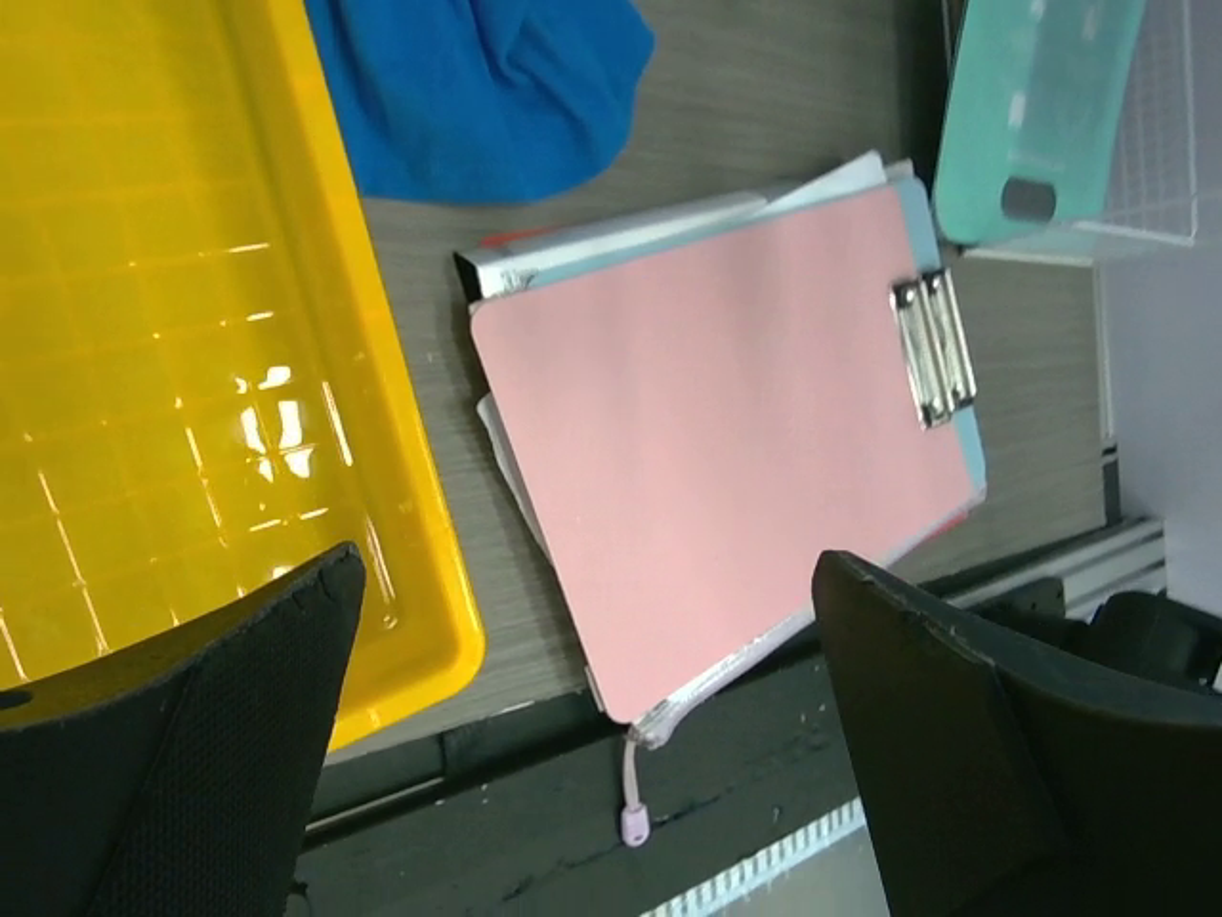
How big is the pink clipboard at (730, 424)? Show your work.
Actual size ~ 21.5 cm
Endpoints: (680, 249), (786, 614)
Size in the image = sqrt((786 - 680)**2 + (614 - 249)**2) = 380 px
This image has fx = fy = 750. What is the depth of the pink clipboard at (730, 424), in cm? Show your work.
Depth = focal length * actual size / size in the image = 750 * 21.5 / 380 = 42.4 cm
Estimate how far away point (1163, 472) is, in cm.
74.6
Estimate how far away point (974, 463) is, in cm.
52.6
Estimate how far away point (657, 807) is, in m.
0.416
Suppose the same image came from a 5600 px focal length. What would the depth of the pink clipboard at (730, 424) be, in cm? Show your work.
Depth = focal length * actual size / size in the image = 5600 * 21.5 / 380 = 316.8 cm
